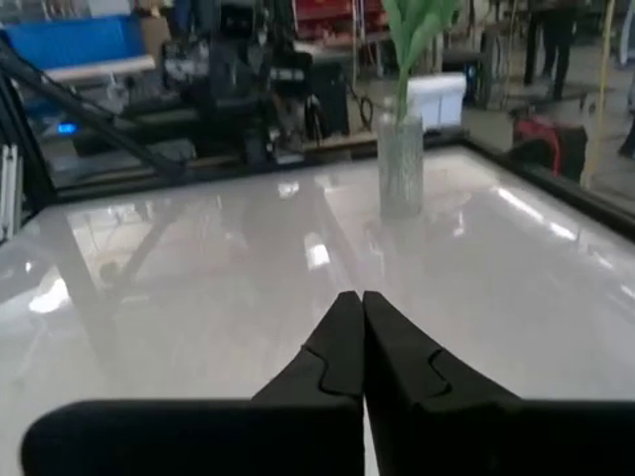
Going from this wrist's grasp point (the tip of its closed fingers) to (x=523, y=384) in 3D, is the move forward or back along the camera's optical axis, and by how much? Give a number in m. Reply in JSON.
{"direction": "forward", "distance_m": 0.167}

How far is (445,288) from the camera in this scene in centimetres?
38.3

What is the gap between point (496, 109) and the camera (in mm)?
4475

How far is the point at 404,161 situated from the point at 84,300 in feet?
1.23

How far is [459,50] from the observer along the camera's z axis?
4.88m

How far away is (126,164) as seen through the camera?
85.1 cm

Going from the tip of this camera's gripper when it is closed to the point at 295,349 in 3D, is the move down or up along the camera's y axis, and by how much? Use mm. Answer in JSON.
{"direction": "down", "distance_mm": 68}

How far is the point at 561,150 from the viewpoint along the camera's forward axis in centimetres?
248.7

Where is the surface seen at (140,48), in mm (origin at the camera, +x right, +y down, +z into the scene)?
(-1019, -1095, 2468)

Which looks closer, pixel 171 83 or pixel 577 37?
pixel 171 83

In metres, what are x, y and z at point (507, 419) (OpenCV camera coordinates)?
(0.016, 0.016, 0.037)

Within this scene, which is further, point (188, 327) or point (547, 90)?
point (547, 90)

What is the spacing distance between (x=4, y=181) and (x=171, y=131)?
460 mm

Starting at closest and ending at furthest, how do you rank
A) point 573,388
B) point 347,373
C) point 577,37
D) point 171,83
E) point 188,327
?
point 347,373 → point 573,388 → point 188,327 → point 171,83 → point 577,37

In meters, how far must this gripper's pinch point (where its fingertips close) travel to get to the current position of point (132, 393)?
0.26

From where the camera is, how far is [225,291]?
0.42m

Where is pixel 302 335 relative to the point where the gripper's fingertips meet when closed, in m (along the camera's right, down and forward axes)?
(-0.024, 0.060, 0.238)

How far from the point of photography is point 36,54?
2.29 meters

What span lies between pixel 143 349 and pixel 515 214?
41.9 centimetres

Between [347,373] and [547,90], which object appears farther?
[547,90]

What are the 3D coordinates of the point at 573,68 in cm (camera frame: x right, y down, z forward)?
(247.0, -163.9, 408.3)

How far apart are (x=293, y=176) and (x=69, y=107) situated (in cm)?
36.4

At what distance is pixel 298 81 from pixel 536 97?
14.718 feet

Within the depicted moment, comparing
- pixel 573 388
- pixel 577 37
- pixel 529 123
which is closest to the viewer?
pixel 573 388

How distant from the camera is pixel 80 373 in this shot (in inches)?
13.17

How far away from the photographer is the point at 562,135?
8.120 ft

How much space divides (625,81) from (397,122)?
4.21 metres
